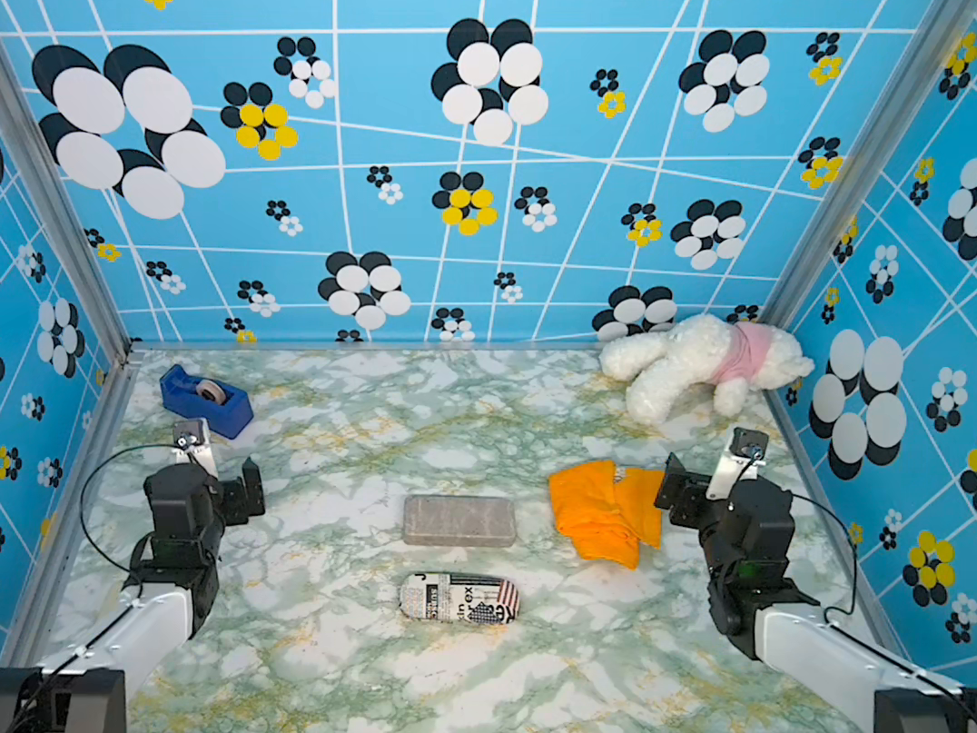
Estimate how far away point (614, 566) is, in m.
0.955
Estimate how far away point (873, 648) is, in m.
0.531
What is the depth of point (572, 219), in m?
1.077
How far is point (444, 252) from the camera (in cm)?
112.7
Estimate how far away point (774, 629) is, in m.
0.614
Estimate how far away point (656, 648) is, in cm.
87.9
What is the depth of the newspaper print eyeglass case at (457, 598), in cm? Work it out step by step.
Edge pixels: (398, 592), (516, 603)
True size ≈ 15.6 cm
Size in pixels = √((516 − 398)² + (603 − 592)²) = 119 px
Focal length ≈ 670 px
Depth = focal length × true size ÷ size in pixels = 670 × 15.6 ÷ 119 = 87.8 cm
